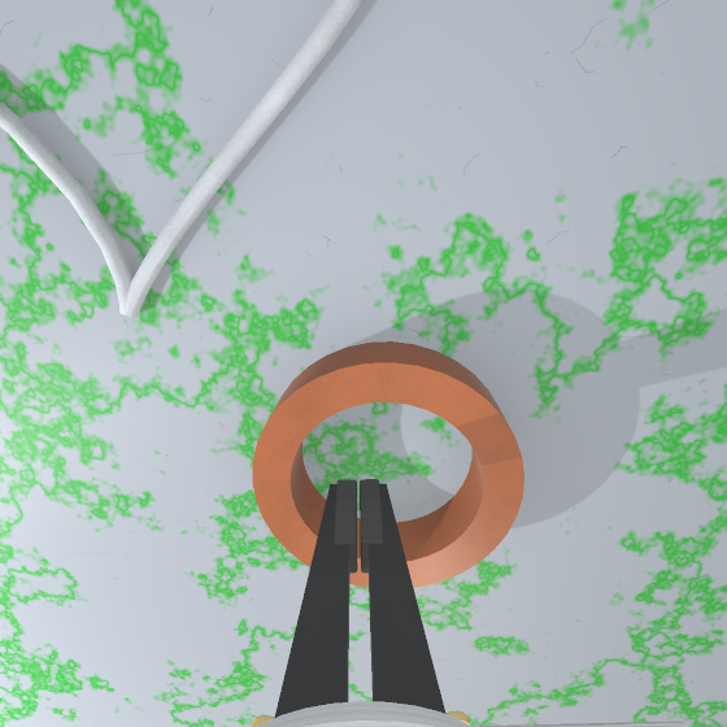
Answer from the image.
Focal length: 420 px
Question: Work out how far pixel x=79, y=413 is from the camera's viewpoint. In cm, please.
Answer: 18.8 cm

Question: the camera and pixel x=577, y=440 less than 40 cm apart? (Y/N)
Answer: Y

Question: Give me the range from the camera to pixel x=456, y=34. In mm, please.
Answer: 130 mm

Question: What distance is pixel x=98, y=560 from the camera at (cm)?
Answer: 22.0 cm

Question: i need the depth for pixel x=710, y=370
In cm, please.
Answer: 16.4 cm

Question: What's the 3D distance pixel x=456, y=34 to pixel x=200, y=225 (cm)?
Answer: 10.7 cm

